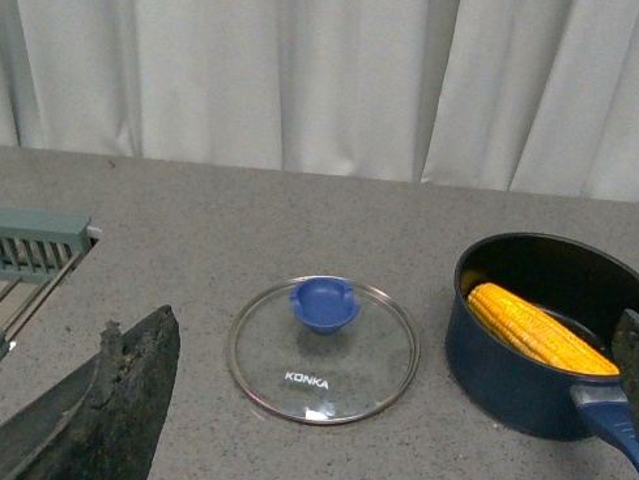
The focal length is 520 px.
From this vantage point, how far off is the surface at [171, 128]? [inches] The surface at [171, 128] is at a depth of 28.7 in.
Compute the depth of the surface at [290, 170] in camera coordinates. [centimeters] From where the picture was taken, the surface at [290, 170] is about 75.0 cm away.
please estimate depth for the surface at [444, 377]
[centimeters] Relative to the camera, the surface at [444, 377] sits at a depth of 44.5 cm.
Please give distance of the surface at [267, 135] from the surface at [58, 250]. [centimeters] The surface at [267, 135] and the surface at [58, 250] are 29.5 cm apart.
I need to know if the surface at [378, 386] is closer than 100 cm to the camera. Yes.
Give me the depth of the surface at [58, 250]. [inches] Along the camera's viewing axis, the surface at [58, 250] is 24.5 in out.
